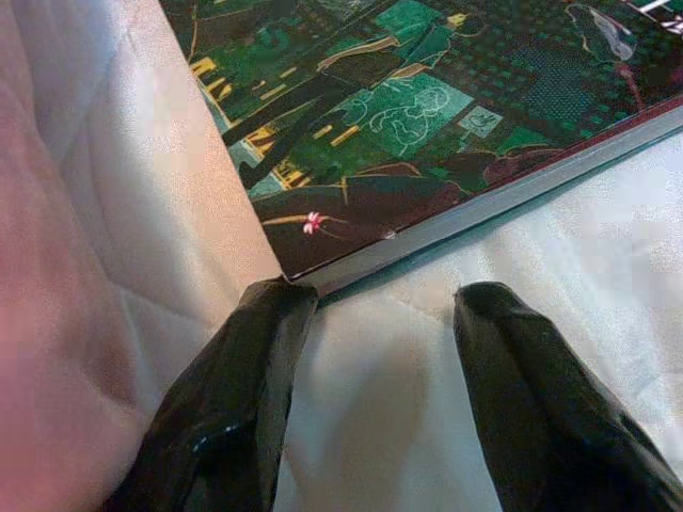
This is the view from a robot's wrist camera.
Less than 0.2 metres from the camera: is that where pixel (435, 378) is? Yes.
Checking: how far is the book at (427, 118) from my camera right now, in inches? 4 inches.
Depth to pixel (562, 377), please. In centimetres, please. 6 centimetres.
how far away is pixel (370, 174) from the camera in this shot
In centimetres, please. 11 centimetres.
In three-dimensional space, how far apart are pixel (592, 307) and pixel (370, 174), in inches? 3 inches.
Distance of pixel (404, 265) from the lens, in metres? 0.12 metres.
